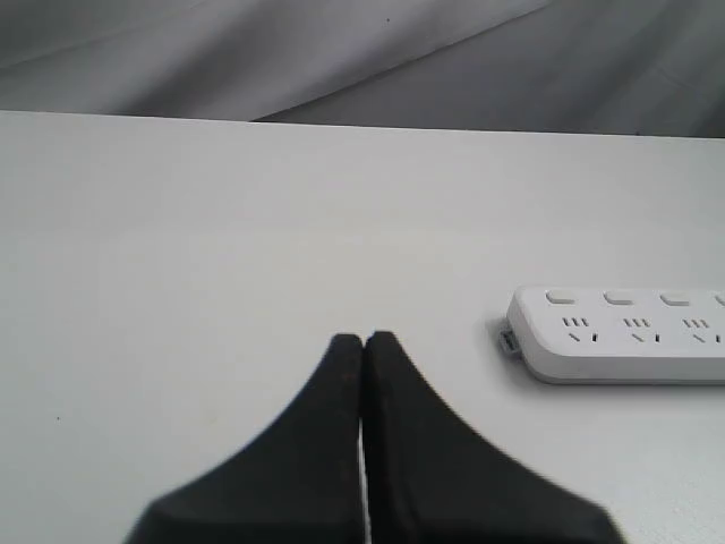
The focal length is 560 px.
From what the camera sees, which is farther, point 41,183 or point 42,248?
point 41,183

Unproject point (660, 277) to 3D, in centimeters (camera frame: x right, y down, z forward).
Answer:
(23.8, 2.4, 44.6)

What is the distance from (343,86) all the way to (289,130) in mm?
320

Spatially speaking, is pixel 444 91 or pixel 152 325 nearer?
pixel 152 325

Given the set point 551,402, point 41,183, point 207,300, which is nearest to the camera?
point 551,402

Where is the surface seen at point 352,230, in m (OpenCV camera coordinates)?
(-0.007, -0.014, 0.481)

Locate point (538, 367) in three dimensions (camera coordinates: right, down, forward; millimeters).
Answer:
(111, 75, 347)

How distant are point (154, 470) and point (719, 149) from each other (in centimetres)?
69.3

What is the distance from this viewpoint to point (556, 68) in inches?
39.00

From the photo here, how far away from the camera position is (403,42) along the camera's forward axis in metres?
0.911

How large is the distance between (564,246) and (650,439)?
7.52 inches

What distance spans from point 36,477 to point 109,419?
0.140ft

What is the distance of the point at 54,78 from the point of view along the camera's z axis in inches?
33.19

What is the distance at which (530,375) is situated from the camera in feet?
1.164

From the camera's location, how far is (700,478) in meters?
0.300

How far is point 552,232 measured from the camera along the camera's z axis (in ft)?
1.615

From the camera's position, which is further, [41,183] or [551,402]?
[41,183]

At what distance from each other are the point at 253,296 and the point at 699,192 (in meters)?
0.464

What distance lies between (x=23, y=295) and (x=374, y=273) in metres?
0.249

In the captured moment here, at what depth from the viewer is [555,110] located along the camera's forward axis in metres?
1.038

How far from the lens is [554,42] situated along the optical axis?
961mm

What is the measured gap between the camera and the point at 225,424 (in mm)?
313

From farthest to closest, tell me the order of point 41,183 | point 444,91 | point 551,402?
point 444,91, point 41,183, point 551,402
